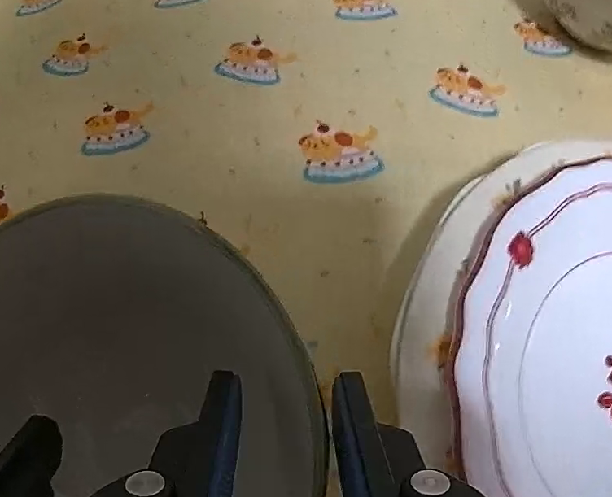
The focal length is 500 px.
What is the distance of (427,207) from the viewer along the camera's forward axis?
0.713ft

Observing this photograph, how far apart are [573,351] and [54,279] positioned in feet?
0.578

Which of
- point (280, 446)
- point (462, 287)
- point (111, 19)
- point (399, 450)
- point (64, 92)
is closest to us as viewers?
point (399, 450)

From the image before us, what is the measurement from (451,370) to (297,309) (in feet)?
0.246

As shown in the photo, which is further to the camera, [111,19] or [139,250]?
[111,19]

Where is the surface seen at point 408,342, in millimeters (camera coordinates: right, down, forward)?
(32, 29, 152)

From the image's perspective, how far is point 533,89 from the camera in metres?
0.247

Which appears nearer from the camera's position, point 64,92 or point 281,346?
point 281,346

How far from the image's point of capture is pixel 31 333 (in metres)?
0.133

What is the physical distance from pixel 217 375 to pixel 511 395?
0.327 ft

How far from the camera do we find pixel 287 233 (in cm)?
21.3

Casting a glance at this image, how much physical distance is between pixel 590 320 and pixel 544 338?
2.3 cm

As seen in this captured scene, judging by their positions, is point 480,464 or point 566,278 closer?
point 480,464

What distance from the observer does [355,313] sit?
0.650 feet

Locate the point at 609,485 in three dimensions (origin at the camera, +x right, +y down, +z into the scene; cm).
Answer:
(11.2, 8.5, 14.4)

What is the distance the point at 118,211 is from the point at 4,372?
6.4 cm

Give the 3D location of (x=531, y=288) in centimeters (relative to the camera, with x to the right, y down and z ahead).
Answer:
(7.8, 1.3, 16.1)

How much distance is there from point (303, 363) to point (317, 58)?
0.644 feet

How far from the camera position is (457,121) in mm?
237

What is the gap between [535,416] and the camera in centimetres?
15.6

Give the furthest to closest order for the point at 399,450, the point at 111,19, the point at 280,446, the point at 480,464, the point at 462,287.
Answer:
the point at 111,19 → the point at 462,287 → the point at 480,464 → the point at 280,446 → the point at 399,450

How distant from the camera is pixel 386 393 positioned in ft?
0.605

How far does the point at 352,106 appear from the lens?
24.1cm
